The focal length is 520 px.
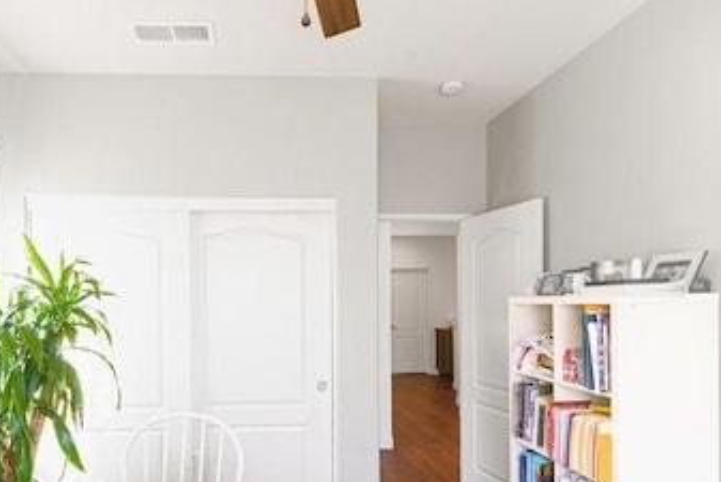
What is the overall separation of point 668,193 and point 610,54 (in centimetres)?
78

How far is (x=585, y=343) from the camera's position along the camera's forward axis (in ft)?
7.36

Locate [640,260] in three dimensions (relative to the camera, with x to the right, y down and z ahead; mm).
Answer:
(1097, 98, 2374)

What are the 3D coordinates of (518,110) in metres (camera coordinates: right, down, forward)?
(0.95, -0.81, 3.65)

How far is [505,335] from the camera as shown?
3384mm

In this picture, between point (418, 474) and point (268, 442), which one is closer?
point (268, 442)

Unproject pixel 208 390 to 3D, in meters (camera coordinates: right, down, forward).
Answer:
(-0.91, 0.88, 2.84)

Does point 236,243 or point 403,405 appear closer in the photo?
point 236,243

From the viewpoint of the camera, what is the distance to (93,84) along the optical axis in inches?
107

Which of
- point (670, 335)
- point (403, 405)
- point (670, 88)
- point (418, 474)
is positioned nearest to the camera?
point (670, 335)

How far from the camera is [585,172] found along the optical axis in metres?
2.98

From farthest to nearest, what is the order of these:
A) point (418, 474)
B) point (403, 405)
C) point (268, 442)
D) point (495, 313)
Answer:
point (403, 405) > point (418, 474) > point (495, 313) > point (268, 442)

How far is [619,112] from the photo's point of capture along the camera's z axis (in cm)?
273

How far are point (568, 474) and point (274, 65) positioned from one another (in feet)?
7.88

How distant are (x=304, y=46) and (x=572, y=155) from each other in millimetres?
1548

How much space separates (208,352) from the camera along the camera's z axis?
2860 mm

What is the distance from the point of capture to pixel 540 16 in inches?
101

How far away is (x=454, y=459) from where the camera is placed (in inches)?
181

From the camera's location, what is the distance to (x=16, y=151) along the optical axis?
258 centimetres

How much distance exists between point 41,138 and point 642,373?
9.83 ft

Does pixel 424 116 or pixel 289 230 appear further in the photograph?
pixel 424 116

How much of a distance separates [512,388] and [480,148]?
1957 millimetres

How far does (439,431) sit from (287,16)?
14.8 feet
